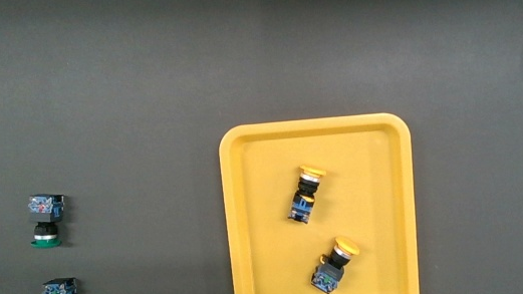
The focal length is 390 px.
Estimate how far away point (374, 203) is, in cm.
56.8
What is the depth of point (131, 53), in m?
0.57
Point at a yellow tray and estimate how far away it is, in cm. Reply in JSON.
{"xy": [364, 204], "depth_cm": 56.9}
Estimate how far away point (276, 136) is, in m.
0.56
